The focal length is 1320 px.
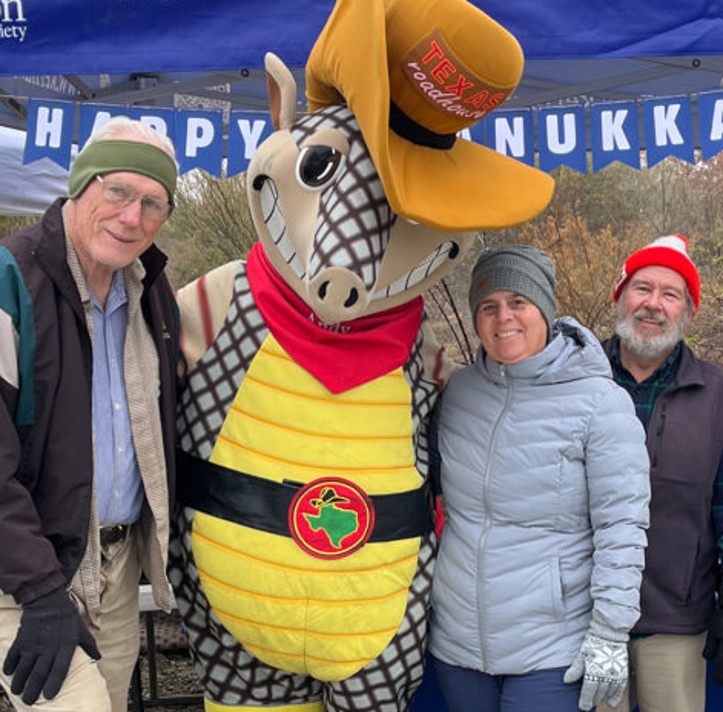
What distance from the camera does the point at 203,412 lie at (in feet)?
9.83

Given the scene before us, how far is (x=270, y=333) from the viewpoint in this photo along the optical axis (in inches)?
116

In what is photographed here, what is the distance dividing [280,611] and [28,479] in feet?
2.02

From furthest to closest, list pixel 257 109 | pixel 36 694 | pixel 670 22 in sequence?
pixel 257 109 > pixel 670 22 > pixel 36 694

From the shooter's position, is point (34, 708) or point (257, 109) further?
point (257, 109)

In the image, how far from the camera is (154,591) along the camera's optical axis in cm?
292

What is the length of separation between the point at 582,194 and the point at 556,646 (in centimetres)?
1203

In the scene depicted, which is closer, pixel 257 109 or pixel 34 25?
pixel 34 25

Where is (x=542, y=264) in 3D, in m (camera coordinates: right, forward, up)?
(0.41, 2.97, 0.21)

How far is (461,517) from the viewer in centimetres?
297

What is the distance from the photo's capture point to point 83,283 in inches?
110

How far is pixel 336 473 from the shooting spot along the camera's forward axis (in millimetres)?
2893

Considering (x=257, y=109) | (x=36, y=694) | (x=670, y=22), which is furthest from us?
(x=257, y=109)

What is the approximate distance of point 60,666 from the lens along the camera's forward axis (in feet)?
8.66

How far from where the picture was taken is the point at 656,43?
3.39m

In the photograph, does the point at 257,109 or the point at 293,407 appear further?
the point at 257,109

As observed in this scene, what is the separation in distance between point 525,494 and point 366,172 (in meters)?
0.78

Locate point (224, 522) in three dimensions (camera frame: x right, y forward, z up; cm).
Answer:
(-30, 295, -37)

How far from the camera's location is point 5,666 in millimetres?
2650

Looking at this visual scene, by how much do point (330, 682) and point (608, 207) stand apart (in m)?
12.5

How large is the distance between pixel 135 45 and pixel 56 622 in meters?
1.62

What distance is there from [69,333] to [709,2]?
184 cm

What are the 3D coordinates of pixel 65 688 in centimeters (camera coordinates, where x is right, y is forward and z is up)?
(-58, 269, -66)
